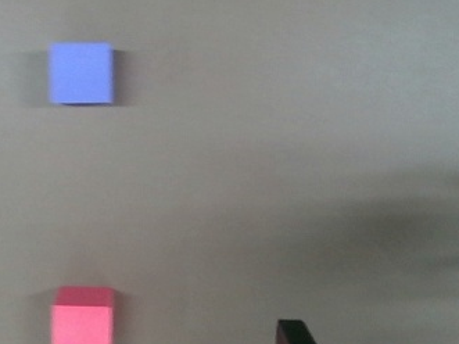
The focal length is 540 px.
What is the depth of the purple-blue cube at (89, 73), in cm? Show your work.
Actual span ≈ 6.4 cm
Endpoints: (49, 73), (113, 73)
Span in the image = 113 − 49 = 64 px
Distance from the camera = focal length × actual span / span in the image = 540 × 6.4 / 64 = 54.0 cm
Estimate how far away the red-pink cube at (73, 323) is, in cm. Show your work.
Actual span ≈ 6.3 cm
Endpoints: (52, 323), (111, 323)
Span in the image = 111 − 52 = 59 px
Distance from the camera = focal length × actual span / span in the image = 540 × 6.3 / 59 = 57.7 cm
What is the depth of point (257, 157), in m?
0.624
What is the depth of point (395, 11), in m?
0.618
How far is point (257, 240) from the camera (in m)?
0.631
